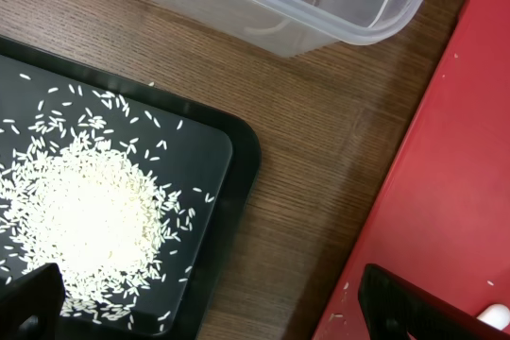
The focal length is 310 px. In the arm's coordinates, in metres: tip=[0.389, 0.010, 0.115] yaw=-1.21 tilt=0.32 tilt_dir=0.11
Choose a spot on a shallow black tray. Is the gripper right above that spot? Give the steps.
Shallow black tray: at (239, 170)
Going straight down, the gripper lands at: (198, 192)
Gap right in the picture ≈ 0.028 m
Gap up in the picture ≈ 0.016 m
Picture right, in the arm's axes = (cos(yaw), sin(yaw)) = (cos(-1.21), sin(-1.21)) = (0.353, -0.936)
Picture up, in the arm's axes = (-sin(yaw), cos(yaw)) = (0.936, 0.353)
Move = gap right × picture right + gap up × picture up = 0.028 × (0.353, -0.936) + 0.016 × (0.936, 0.353) = (0.025, -0.021) m
Goal = tip + move = (0.389, 0.010) + (0.025, -0.021) = (0.414, -0.011) m
Distance to move = √(0.025² + (-0.021)²) = 0.033 m
Lined up (within 0.02 m)? 0.033 ≥ 0.02, so no
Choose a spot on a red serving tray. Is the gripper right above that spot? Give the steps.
Red serving tray: at (438, 232)
Going straight down, the gripper lands at: (198, 192)
Gap right in the picture ≈ 0.191 m
Gap up in the picture ≈ -0.036 m
Picture right, in the arm's axes = (cos(yaw), sin(yaw)) = (cos(-1.21), sin(-1.21)) = (0.353, -0.936)
Picture up, in the arm's axes = (-sin(yaw), cos(yaw)) = (0.936, 0.353)
Move = gap right × picture right + gap up × picture up = 0.191 × (0.353, -0.936) + (-0.036) × (0.936, 0.353) = (0.034, -0.191) m
Goal = tip + move = (0.389, 0.010) + (0.034, -0.191) = (0.423, -0.181) m
Distance to move = √(0.034² + (-0.191)²) = 0.194 m
Lined up (within 0.02 m)? 0.194 ≥ 0.02, so no
